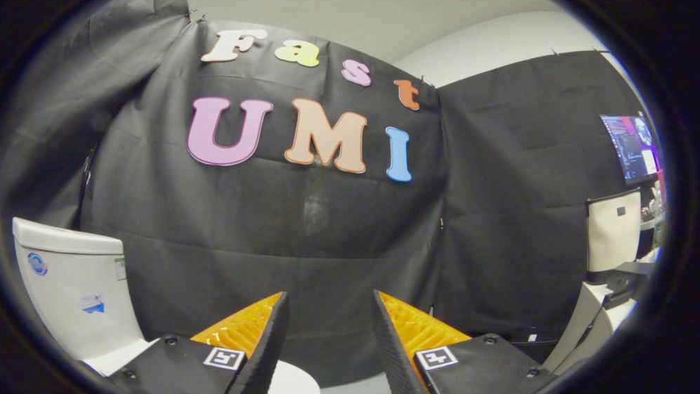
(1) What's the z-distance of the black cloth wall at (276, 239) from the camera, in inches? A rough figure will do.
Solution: about 30in
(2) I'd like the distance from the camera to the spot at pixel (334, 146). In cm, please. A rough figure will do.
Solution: about 91cm
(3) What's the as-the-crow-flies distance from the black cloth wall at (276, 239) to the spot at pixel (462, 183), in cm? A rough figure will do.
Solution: about 107cm
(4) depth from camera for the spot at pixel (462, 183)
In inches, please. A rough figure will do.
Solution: about 49in
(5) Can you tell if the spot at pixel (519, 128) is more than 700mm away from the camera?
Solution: yes
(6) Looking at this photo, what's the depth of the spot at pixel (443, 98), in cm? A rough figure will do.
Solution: about 147cm
